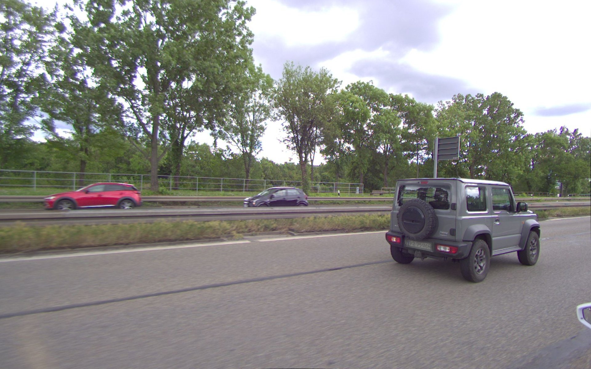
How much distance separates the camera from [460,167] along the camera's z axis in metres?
49.0

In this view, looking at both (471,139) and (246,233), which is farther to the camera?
(471,139)

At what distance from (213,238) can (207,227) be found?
1.16ft

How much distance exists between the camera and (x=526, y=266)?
5.86 m

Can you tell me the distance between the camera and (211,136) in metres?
24.2

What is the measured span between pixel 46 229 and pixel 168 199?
45.8 ft

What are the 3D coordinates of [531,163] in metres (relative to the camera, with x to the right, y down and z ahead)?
(53.45, -5.13, 69.23)

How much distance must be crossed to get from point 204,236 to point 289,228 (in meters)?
2.80

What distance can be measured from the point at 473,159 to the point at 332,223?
178 feet

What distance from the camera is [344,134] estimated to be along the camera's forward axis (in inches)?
1420

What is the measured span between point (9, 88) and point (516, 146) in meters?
61.4

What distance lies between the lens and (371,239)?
4.82m

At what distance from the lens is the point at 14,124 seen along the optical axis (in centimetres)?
2114

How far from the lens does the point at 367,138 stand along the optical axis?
41.7m

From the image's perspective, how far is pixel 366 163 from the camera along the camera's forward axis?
1578 inches

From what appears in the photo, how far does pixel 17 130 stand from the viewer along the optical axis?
21238mm

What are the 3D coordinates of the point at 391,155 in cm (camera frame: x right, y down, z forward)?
(1326, -427, 4288)

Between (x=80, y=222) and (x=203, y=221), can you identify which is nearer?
(x=80, y=222)

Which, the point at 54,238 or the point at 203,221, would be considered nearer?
the point at 54,238

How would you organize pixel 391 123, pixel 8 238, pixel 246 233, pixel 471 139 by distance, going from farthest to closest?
pixel 471 139 > pixel 391 123 > pixel 246 233 > pixel 8 238

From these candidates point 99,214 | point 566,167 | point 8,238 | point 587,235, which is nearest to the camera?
point 8,238

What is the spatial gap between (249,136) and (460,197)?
98.2 ft

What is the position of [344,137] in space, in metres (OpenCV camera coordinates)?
(5.59, -5.64, 36.06)
